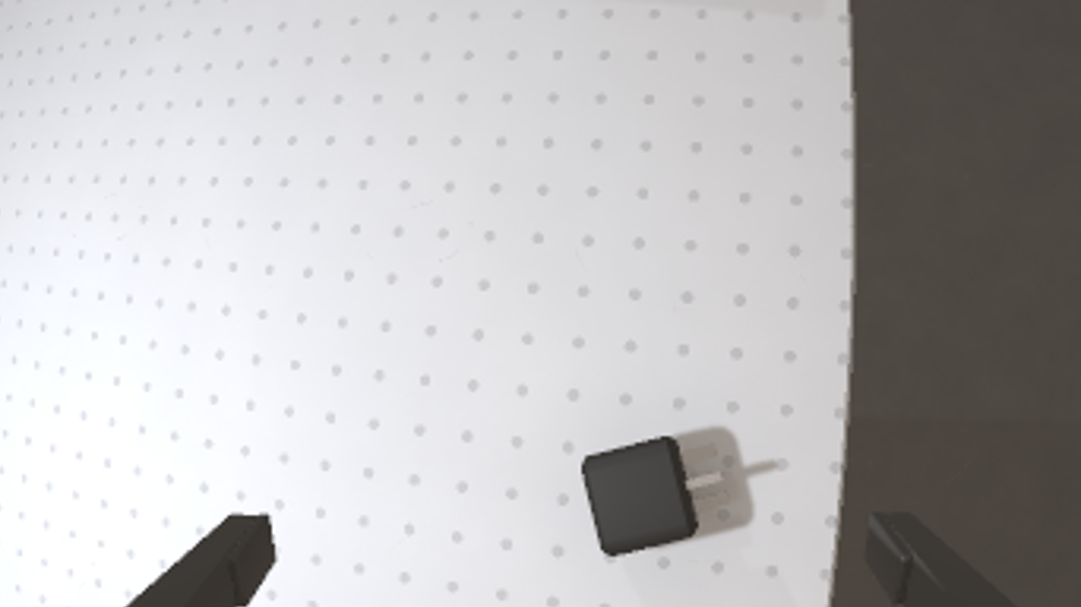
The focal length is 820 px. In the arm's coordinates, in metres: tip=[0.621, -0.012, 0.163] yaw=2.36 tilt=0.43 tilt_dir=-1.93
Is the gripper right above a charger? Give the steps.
Charger: at (646, 494)
Going straight down, the gripper lands at: (664, 484)
Offset right in the image: about -0.007 m
Offset up in the image: about -0.004 m
Image right, in the arm's axes = (cos(yaw), sin(yaw)) = (cos(2.36), sin(2.36)) = (-0.710, 0.704)
Image up, in the arm's axes = (-sin(yaw), cos(yaw)) = (-0.704, -0.710)
Move = offset right * image right + offset up * image up = -0.007 * (-0.710, 0.704) + (-0.004) * (-0.704, -0.710) = (0.008, -0.002) m
Target = tip + move = (0.621, -0.012) + (0.008, -0.002) = (0.629, -0.014) m
Distance to move = sqrt(0.008^2 + (-0.002)^2) = 0.008 m
Lined up (within 0.02 m)? 0.008 < 0.02, so yes
